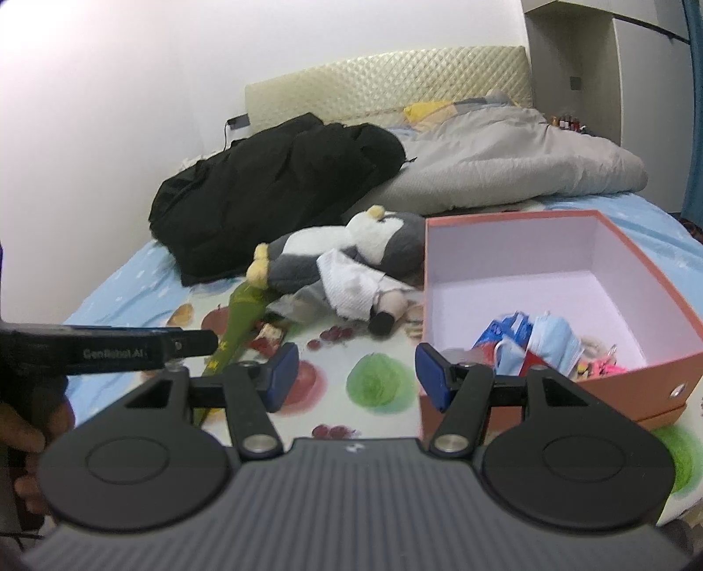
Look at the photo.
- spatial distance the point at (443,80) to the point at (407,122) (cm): 42
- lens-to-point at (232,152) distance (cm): 81
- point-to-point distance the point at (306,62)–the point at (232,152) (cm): 139
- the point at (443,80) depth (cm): 164
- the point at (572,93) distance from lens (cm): 153
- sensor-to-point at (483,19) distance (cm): 145
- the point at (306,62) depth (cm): 176
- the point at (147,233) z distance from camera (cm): 158
